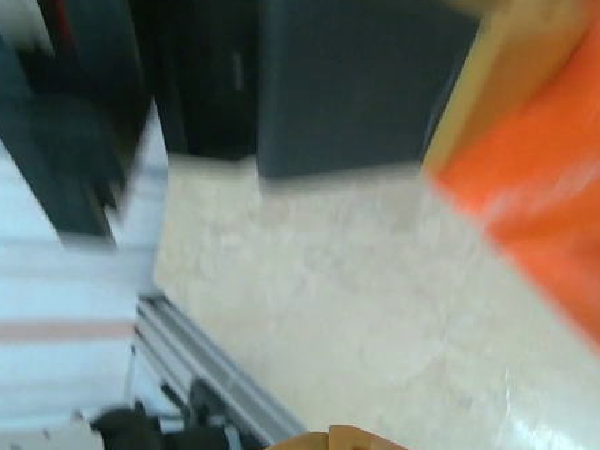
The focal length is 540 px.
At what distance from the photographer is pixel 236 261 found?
0.537 meters

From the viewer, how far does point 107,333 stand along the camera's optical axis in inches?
29.60

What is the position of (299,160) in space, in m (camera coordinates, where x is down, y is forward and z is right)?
(-0.013, 0.111, 0.000)

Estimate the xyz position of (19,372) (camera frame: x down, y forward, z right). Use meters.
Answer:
(0.193, 0.703, -0.364)

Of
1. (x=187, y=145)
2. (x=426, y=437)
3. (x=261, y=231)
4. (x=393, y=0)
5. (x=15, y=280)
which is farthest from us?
(x=15, y=280)

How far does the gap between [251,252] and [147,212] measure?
0.916ft

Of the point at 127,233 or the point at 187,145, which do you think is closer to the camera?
the point at 187,145

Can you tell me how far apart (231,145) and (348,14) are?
0.143 feet

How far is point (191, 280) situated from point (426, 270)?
14.05 inches

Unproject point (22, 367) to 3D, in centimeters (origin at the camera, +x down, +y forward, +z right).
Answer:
(18.6, 70.3, -36.1)

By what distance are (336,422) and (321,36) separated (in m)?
0.354

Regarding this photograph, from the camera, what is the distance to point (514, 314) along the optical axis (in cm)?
27.9

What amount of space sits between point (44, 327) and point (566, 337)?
652mm

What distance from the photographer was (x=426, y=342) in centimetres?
32.8

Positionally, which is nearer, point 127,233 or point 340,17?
point 340,17

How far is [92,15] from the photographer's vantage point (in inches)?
2.94

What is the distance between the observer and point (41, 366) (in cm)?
71.5

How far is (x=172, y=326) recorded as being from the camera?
661mm

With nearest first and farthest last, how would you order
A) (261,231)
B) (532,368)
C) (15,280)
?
1. (532,368)
2. (261,231)
3. (15,280)

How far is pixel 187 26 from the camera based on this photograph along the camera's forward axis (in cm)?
9.6

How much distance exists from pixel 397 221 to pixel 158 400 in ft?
1.534

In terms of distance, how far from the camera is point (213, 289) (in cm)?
57.6

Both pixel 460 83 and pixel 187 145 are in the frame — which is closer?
pixel 460 83
